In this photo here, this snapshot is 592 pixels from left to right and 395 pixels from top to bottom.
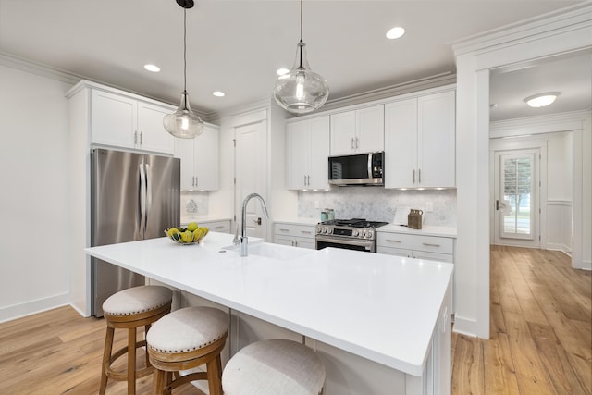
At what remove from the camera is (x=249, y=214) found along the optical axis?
13.3 ft

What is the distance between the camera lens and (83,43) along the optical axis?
2416 millimetres

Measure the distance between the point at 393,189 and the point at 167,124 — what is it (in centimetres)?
271

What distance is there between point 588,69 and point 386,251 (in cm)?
301

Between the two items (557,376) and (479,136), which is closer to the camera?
(557,376)

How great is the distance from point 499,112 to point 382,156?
3011mm

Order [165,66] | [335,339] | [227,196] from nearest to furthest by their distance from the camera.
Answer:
[335,339], [165,66], [227,196]

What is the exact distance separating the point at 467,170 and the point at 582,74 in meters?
2.24

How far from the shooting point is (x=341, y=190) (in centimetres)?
389

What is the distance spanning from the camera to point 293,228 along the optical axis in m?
3.64

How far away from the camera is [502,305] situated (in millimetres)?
3025

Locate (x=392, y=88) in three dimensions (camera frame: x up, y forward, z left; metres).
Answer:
(1.39, 3.40, -1.23)

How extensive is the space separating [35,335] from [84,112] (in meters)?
2.17

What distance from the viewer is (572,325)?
2.56 meters

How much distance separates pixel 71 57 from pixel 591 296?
6.47m

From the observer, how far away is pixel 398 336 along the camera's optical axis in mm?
731

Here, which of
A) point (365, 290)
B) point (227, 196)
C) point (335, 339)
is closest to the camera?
point (335, 339)

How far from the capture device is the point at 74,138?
2.97 metres

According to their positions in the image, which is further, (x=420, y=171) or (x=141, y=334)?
(x=420, y=171)

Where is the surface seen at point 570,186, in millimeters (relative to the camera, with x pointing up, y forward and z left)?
(219, 5258, -5404)

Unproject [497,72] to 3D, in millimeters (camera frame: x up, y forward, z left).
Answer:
(1101, 2354, -1774)

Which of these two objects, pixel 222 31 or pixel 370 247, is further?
pixel 370 247

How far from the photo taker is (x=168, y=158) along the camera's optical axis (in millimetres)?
3307
